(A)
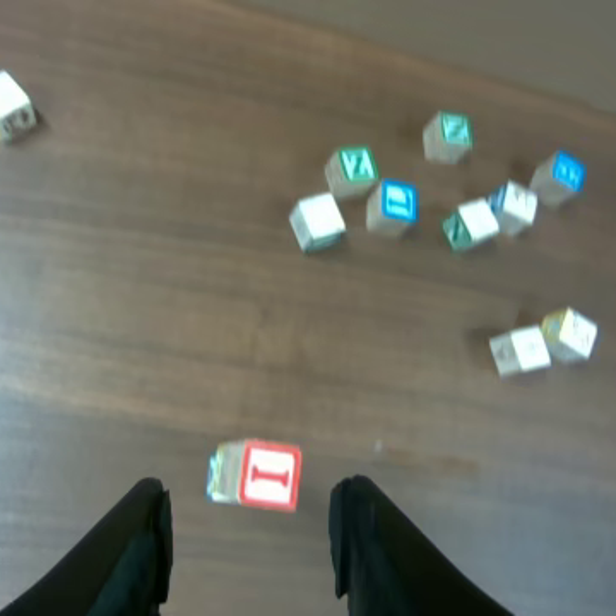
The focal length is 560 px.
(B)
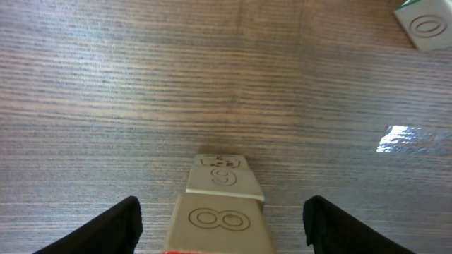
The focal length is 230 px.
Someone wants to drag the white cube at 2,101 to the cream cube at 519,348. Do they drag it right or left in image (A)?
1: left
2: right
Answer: 2
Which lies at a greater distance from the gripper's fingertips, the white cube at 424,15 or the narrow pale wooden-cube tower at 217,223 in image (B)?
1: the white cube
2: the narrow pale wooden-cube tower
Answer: 1
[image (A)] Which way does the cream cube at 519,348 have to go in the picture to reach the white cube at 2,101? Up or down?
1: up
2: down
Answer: 1
